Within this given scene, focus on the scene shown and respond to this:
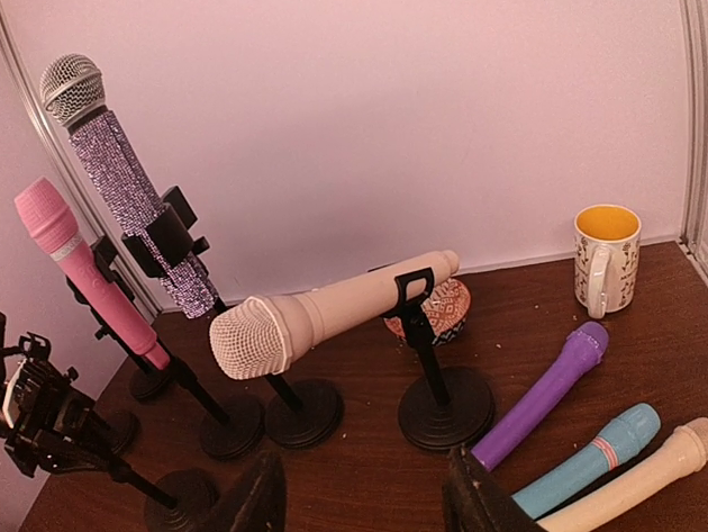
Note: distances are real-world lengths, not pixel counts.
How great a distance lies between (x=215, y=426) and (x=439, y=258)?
392mm

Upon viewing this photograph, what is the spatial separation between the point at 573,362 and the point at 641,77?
15.91 inches

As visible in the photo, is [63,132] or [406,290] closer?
[406,290]

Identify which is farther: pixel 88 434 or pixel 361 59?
pixel 361 59

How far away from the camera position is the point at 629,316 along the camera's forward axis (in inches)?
16.05

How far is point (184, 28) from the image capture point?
19.13 inches

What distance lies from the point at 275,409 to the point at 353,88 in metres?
0.458

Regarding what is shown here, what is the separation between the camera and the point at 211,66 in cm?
52.2

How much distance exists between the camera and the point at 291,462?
16.58 inches

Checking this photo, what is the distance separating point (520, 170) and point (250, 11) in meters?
0.465

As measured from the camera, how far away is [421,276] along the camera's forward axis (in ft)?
0.990

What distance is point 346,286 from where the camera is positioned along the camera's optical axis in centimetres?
26.3

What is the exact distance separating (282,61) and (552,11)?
38.6cm

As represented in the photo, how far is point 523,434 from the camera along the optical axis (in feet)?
1.081

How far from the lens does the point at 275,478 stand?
0.084 m

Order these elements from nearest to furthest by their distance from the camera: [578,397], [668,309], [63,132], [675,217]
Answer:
[578,397] < [668,309] < [675,217] < [63,132]

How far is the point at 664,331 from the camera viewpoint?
1.195 ft

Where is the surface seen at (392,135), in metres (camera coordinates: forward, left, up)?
(0.535, -0.057, 0.191)

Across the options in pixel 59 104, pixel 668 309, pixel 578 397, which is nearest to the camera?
pixel 59 104

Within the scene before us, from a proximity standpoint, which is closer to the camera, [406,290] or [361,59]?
[406,290]

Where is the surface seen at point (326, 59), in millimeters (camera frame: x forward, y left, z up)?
(486, 39, 293)

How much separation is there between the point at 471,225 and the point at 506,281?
10.7 cm

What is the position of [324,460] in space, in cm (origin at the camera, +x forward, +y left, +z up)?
(41.2, 3.6, -23.0)
